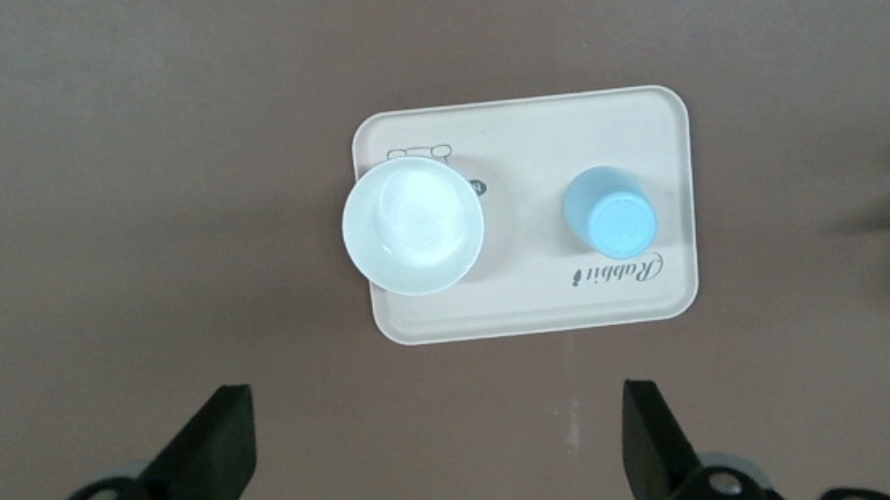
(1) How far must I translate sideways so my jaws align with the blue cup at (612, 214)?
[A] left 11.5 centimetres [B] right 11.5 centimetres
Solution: B
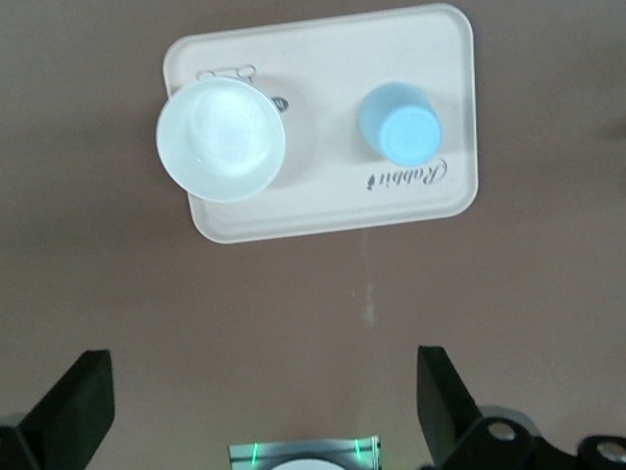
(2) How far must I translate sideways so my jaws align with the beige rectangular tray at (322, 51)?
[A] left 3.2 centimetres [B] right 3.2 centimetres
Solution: B
